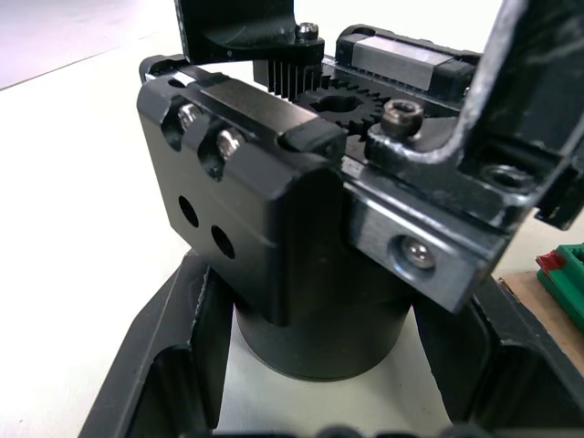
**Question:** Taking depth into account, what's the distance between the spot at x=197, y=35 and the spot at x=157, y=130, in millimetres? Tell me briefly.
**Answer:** My estimate is 21 mm.

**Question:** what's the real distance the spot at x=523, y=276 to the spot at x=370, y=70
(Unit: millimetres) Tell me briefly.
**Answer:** ~71 mm

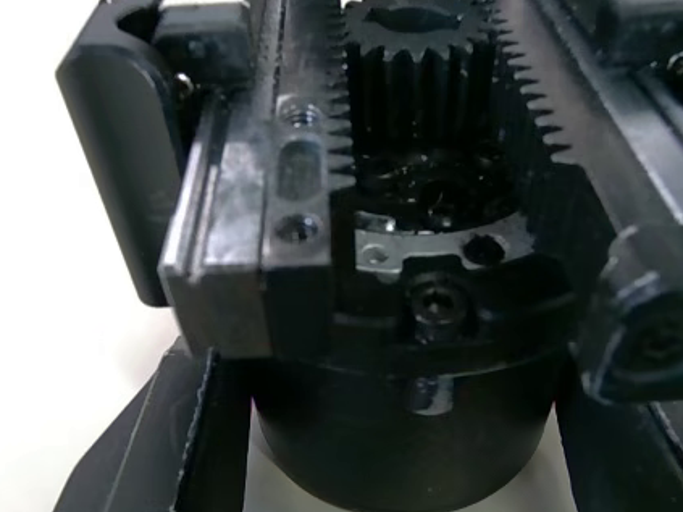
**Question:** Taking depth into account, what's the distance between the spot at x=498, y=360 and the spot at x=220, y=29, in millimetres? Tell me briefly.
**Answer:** My estimate is 38 mm.

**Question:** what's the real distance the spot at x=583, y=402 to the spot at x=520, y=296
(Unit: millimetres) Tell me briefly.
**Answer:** ~30 mm

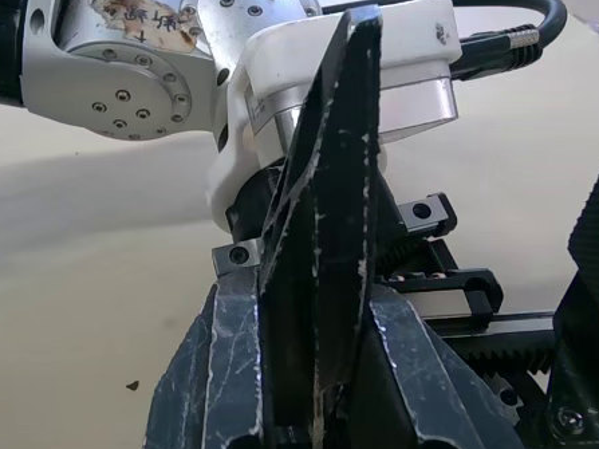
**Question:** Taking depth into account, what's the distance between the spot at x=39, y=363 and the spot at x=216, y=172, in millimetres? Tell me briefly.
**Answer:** My estimate is 95 mm.

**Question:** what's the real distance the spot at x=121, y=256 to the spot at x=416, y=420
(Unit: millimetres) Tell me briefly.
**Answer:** ~181 mm

